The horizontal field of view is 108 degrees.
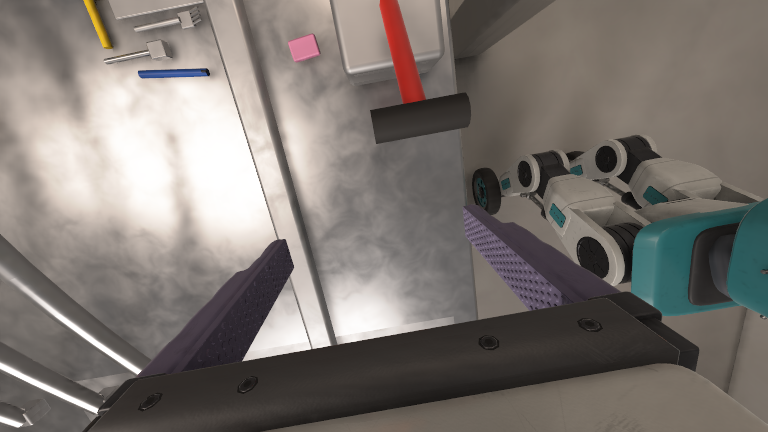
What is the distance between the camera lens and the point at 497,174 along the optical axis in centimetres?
132.6

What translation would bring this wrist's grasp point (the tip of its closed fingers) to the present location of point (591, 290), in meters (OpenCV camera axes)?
(0.074, 0.009, -0.114)

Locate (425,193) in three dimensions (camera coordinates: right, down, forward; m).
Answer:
(0.091, -0.049, 0.622)

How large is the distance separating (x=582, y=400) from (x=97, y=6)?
0.82 m

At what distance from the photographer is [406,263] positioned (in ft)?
2.20

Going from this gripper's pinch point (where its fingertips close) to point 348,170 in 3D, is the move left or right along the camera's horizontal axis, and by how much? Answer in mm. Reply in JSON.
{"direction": "left", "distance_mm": 70}

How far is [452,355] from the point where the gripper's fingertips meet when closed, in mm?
145

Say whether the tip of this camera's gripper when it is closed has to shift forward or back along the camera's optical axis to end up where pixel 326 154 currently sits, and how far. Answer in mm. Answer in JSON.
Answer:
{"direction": "forward", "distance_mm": 384}

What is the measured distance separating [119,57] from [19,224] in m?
0.44

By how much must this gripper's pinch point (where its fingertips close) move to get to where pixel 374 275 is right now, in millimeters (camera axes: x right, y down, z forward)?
(-17, 126, 469)

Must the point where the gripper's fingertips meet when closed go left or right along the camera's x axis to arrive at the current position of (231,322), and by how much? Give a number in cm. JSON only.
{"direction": "left", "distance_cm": 6.1}

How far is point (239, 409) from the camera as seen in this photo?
0.06 meters

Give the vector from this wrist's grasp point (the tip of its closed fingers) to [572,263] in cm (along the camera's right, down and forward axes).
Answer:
(7.9, 0.3, -9.7)

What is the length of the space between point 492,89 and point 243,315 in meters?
1.34

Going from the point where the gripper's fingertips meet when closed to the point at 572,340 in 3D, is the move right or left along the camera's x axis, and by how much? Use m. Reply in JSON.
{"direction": "right", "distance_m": 0.048}

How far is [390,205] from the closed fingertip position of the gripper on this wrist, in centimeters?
42.2

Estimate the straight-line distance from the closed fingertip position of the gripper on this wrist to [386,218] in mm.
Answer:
429

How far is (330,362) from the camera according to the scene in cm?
7.0

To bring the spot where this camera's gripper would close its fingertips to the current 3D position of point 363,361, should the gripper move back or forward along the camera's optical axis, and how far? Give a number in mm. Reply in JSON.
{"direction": "back", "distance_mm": 139}

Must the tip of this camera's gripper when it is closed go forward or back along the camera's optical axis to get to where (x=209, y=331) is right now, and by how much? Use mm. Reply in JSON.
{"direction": "back", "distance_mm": 96}
